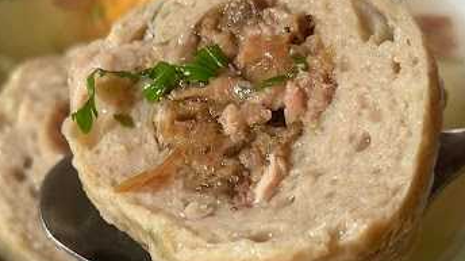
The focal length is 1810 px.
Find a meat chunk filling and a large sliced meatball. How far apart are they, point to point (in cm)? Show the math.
Meat chunk filling: pixel (246, 102), depth ≈ 28.9 cm
Large sliced meatball: pixel (261, 133), depth ≈ 28.9 cm
Gap in the image plane ≈ 0.6 cm
Depth gap = 28.9 − 28.9 = 0.0 cm
Total distance = √(gap in the image plane² + depth gap²) = √(0.6² + 0.0²) = 0.6 cm
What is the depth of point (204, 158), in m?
0.287
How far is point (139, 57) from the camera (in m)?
0.298
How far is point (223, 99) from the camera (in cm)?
29.0
